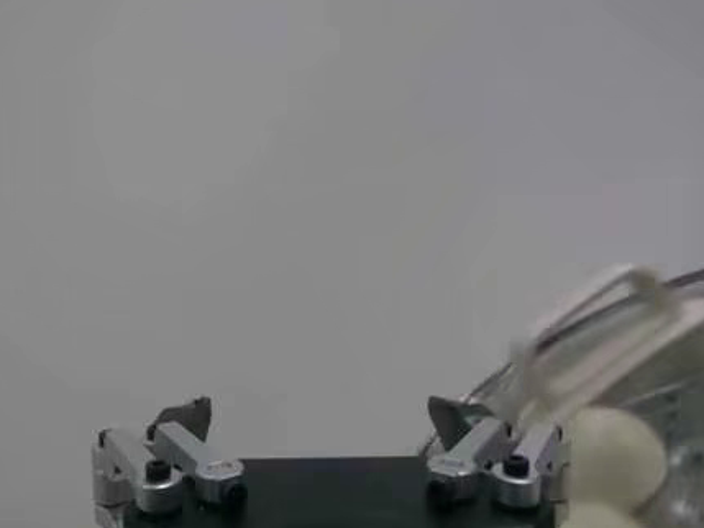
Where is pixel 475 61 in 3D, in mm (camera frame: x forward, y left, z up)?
(655, -142, 236)

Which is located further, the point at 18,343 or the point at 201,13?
the point at 201,13

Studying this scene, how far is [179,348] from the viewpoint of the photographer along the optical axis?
1.858ft

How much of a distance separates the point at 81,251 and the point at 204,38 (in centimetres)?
27.4

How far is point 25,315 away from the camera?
0.537m

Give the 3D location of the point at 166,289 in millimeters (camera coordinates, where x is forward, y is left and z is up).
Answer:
(568, 202, -28)

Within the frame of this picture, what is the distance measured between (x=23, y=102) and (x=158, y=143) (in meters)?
0.151

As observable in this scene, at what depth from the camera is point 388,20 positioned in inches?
25.18

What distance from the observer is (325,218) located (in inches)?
23.93

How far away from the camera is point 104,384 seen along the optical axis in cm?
54.8

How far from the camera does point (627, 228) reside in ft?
2.237

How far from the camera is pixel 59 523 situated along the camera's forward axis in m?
0.528

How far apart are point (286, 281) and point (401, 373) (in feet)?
0.542

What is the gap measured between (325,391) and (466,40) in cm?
43.8

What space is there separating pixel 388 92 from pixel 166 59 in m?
0.253

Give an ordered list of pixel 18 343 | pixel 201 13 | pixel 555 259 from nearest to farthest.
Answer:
1. pixel 18 343
2. pixel 201 13
3. pixel 555 259

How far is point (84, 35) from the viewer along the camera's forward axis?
0.571 metres

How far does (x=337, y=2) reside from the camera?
0.630 metres

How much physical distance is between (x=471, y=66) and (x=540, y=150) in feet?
0.417

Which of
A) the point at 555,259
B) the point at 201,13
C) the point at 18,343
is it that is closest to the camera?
the point at 18,343

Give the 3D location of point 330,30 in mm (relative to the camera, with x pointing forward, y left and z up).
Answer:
(626, 26, 268)
